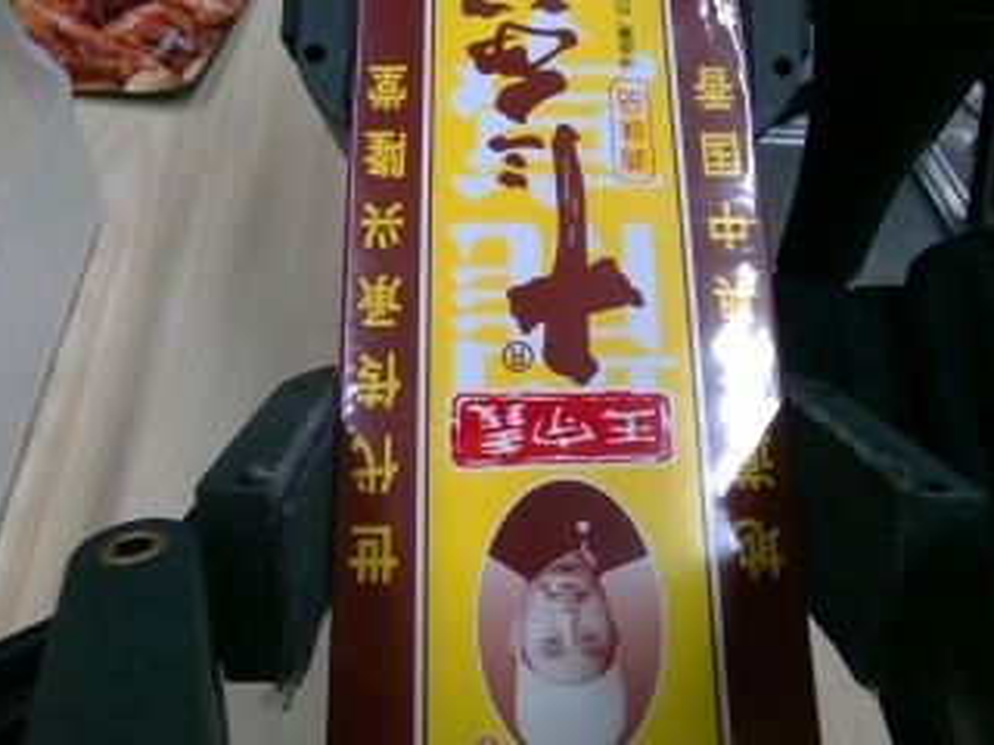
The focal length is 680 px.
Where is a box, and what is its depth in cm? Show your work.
Pixel: (569, 594)
Opposite edges: (343, 372), (775, 372)
Span in pixels = 775 − 343 = 432 px
True span ≈ 5.5 cm
Distance from the camera = focal length × true span ÷ span in pixels = 680 × 5.5 ÷ 432 = 8.7 cm
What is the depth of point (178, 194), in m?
0.26
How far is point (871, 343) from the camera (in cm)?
32.8
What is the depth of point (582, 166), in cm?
9.3
